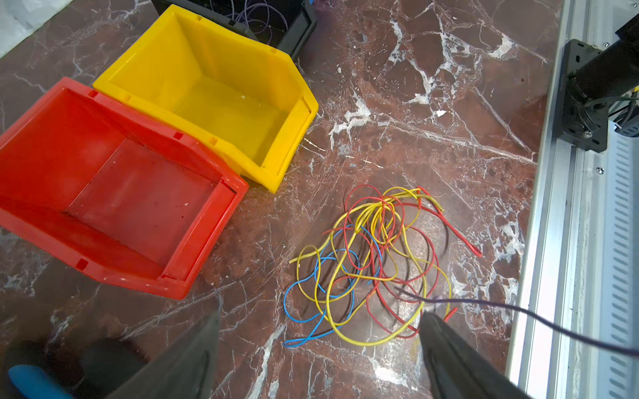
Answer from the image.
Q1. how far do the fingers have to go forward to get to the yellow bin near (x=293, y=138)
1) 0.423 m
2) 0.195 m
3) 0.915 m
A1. 2

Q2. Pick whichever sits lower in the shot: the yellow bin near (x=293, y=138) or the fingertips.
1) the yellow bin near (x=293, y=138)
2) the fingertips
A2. 2

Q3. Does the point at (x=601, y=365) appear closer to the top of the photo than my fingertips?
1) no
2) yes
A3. 1

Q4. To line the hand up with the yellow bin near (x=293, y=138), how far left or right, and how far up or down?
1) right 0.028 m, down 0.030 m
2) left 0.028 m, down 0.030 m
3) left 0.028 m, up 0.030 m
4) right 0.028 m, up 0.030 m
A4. 3

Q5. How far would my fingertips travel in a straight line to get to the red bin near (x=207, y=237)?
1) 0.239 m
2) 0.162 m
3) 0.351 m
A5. 2

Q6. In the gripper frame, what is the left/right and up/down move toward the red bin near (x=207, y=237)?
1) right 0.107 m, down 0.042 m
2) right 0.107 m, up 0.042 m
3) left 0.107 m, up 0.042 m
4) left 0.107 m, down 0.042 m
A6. 4

